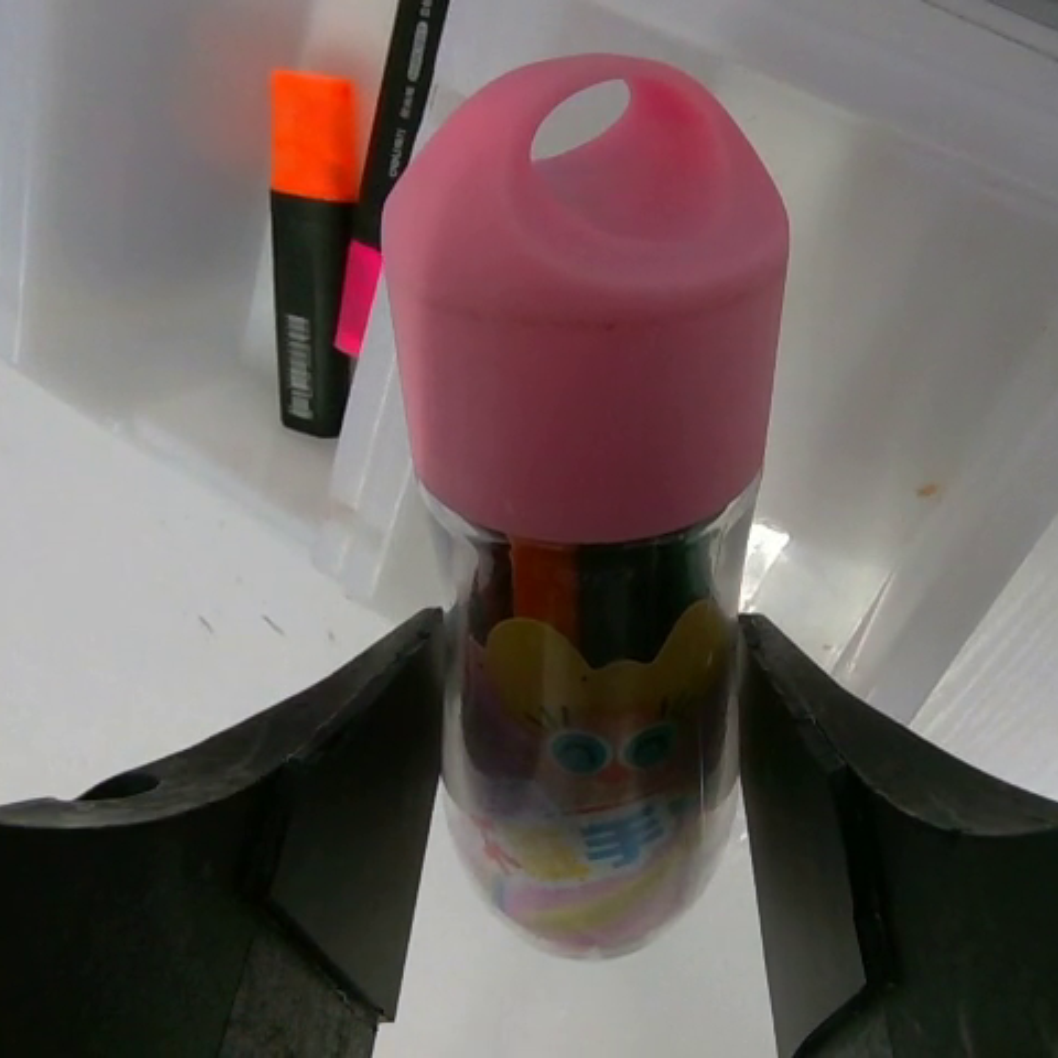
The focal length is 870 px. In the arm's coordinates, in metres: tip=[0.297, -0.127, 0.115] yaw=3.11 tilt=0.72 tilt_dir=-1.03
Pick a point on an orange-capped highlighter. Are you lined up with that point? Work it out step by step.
Orange-capped highlighter: pixel (314, 104)
Where the gripper would land, going straight down: (591, 633)
Offset right in the picture ≈ -0.125 m
Offset up in the picture ≈ 0.105 m
Picture right, in the arm's axes = (cos(yaw), sin(yaw)) = (cos(3.11), sin(3.11)) = (-1.000, 0.032)
Picture up, in the arm's axes = (-sin(yaw), cos(yaw)) = (-0.032, -1.000)
Move = offset right × picture right + offset up × picture up = -0.125 × (-1.000, 0.032) + 0.105 × (-0.032, -1.000) = (0.122, -0.109) m
Goal = tip + move = (0.297, -0.127) + (0.122, -0.109) = (0.419, -0.236) m
Distance to move = √(0.122² + (-0.109)²) = 0.164 m
Lined up (within 0.02 m)? 0.164 ≥ 0.02, so no
